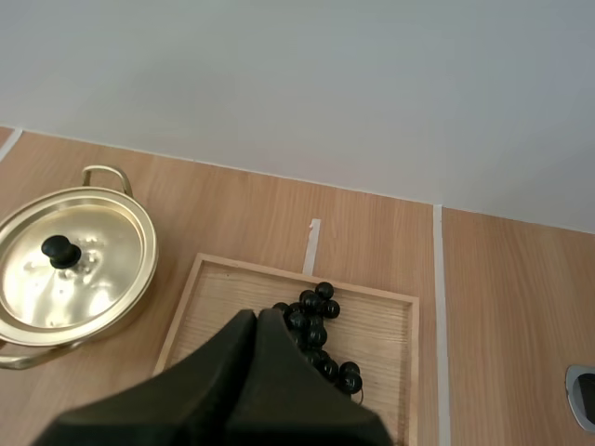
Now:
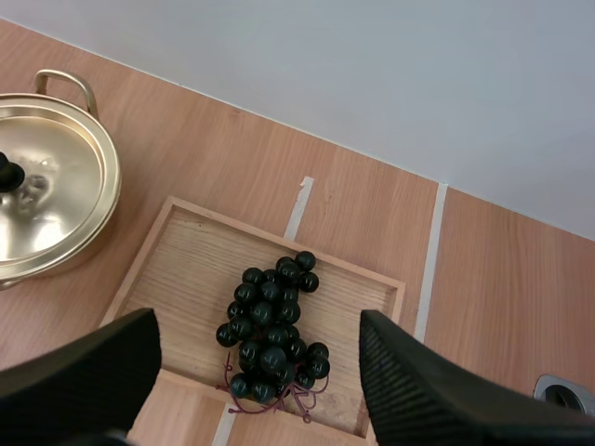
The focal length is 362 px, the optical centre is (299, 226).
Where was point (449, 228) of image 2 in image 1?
[450, 242]
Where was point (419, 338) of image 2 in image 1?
[442, 346]
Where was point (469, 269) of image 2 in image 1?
[477, 277]
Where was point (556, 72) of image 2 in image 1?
[501, 95]
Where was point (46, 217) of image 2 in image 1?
[101, 285]
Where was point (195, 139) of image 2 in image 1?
[213, 203]
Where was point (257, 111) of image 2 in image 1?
[262, 170]
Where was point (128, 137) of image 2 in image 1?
[157, 210]
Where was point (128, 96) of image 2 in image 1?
[152, 176]
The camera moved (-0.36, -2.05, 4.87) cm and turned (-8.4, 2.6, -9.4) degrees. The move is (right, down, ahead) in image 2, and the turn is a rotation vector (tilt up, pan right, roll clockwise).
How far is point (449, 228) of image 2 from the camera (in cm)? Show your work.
In image 1: (450, 242)
Lens distortion: small
Without the rotation = (450, 242) rotated by (8.4, -2.6, 9.4) degrees = (431, 212)
Shift in x = 431 − 449 = -18 px
Pixels from centre = 431 − 299 = 132 px
Depth = (focal length × move right − pixels from centre × move ahead) ÷ shift = (362 × (-0.36) − 132 × 4.87) ÷ (-18) = (-130.32 − 642.84) ÷ (-18) = -773.16 ÷ (-18) = 43.0 cm
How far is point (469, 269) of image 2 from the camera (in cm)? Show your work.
In image 1: (477, 277)
Lens distortion: small
Without the rotation = (477, 277) rotated by (8.4, -2.6, 9.4) degrees = (449, 249)
Shift in x = 449 − 469 = -20 px
Pixels from centre = 449 − 299 = 150 px
Depth = (focal length × move right − pixels from centre × move ahead) ÷ shift = (362 × (-0.36) − 150 × 4.87) ÷ (-20) = (-130.32 − 730.5) ÷ (-20) = -860.82 ÷ (-20) = 43.0 cm
